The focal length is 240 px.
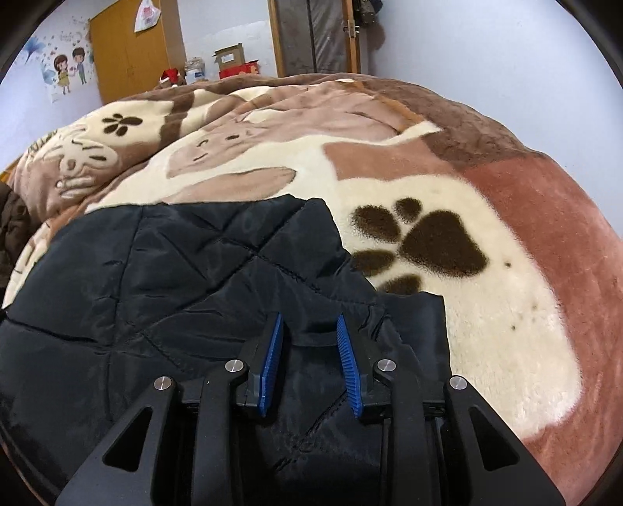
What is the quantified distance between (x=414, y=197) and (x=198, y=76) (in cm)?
262.1

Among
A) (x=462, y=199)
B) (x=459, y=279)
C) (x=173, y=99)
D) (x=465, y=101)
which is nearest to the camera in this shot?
(x=459, y=279)

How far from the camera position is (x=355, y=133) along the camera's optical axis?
35.4cm

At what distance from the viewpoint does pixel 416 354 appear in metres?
0.11

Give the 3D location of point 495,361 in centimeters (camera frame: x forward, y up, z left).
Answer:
(10.9, -6.4, -11.8)

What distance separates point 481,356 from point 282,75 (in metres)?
2.82

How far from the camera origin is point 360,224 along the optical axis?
0.21 m

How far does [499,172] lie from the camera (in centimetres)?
19.3

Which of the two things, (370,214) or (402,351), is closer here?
(402,351)

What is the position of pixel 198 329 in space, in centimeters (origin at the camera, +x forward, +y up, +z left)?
(12.4, -3.9, 6.4)

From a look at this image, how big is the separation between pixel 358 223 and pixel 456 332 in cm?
12.4

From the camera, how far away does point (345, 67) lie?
2161 millimetres

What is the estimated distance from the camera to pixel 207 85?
0.62m

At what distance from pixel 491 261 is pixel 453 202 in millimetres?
76

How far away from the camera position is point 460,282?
0.15m

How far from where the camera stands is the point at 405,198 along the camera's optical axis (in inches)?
8.63

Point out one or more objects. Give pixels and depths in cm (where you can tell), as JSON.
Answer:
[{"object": "black quilted jacket", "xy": [164, 280]}, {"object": "paw-print blanket", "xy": [487, 311], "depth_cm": 12.9}]

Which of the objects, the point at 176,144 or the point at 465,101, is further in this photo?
the point at 465,101
